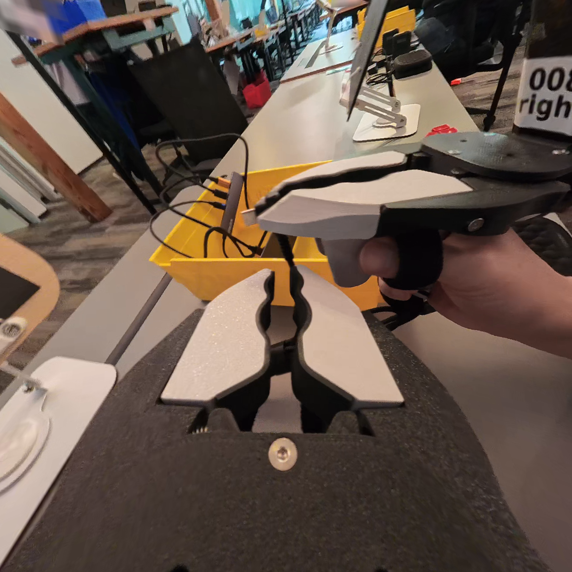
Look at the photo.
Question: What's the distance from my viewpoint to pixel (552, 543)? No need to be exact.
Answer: Approximately 16 cm.

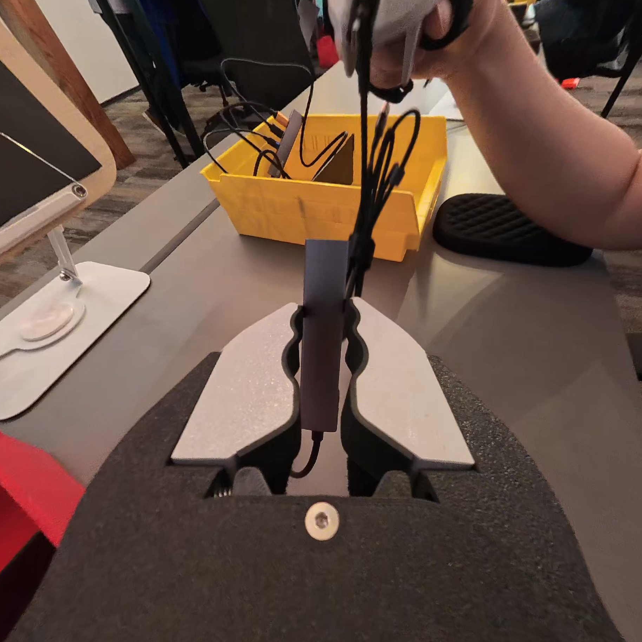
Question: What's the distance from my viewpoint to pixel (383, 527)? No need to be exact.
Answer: Approximately 5 cm.

